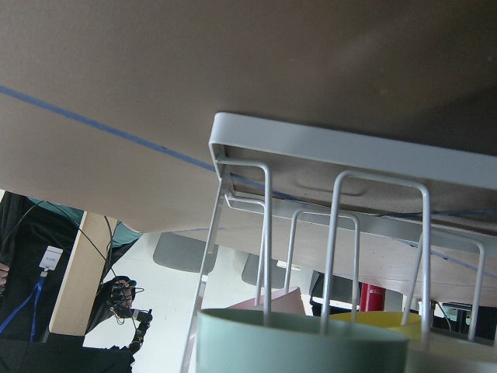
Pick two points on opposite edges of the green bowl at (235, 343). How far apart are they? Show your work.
Actual size ≈ 7.1 cm
Opposite edges: (197, 341), (407, 341)
Apparent size = 407 − 197 = 210 px
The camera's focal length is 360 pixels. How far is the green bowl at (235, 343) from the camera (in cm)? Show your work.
Depth = focal length × actual size ÷ apparent size = 360 × 7.1 ÷ 210 = 12.2 cm
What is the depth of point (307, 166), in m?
0.198
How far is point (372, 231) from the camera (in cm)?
26.5
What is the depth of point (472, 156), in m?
0.146
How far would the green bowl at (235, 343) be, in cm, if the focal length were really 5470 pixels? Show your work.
Depth = focal length × actual size ÷ apparent size = 5470 × 7.1 ÷ 210 = 184.9 cm
